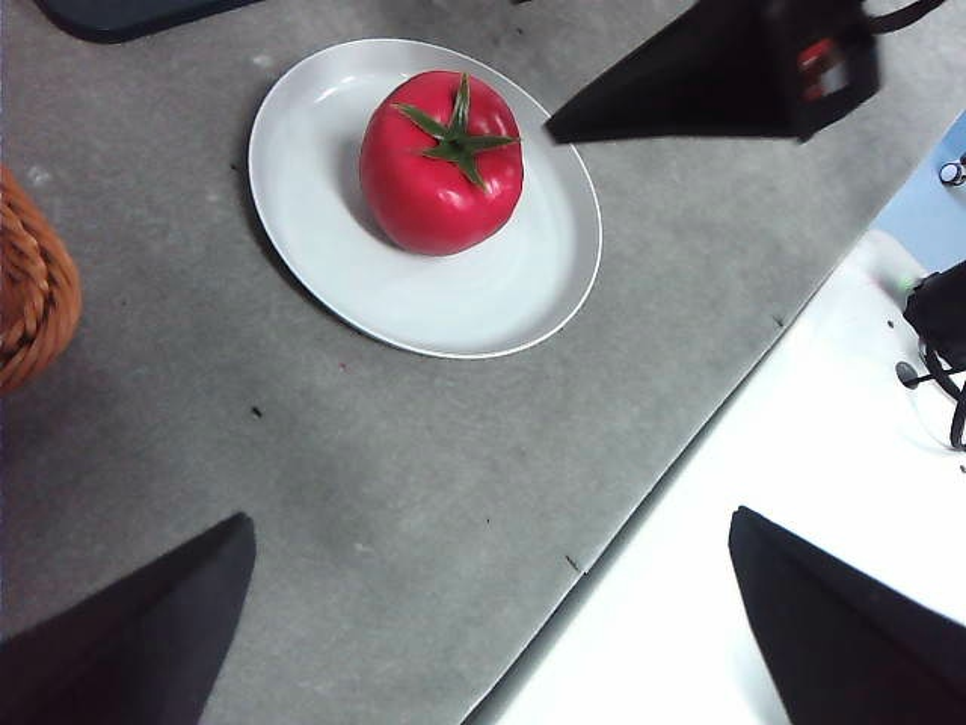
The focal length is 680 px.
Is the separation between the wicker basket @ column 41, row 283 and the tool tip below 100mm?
Nope
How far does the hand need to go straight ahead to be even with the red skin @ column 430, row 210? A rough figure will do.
Approx. 8in
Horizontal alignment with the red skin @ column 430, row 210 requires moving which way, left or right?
Left
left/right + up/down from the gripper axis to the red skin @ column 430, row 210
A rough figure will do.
Left 1in, up 1in
